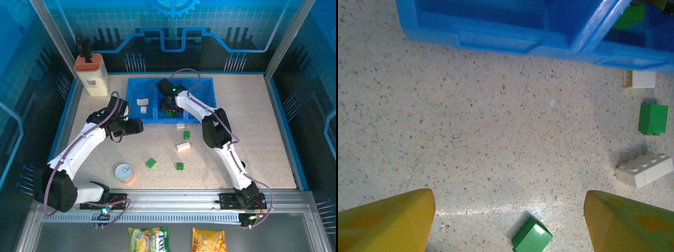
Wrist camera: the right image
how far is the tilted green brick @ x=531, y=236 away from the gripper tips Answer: 17.4 cm.
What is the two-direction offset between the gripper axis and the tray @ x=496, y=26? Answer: 1.1 cm left, 6.9 cm up.
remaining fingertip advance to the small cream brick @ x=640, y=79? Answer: 19.7 cm.
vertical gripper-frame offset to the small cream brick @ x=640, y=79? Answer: 0.8 cm up.
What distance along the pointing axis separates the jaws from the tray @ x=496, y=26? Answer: 11.8 cm.
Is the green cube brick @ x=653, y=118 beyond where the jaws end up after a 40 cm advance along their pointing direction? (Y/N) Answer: N.
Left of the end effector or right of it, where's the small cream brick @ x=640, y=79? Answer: Right.
